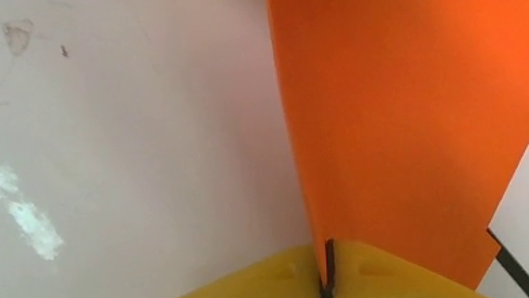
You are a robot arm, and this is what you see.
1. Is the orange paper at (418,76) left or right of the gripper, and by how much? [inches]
0.8 inches right
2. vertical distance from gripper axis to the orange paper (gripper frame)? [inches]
0.7 inches up
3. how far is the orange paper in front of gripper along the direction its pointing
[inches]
1.7 inches
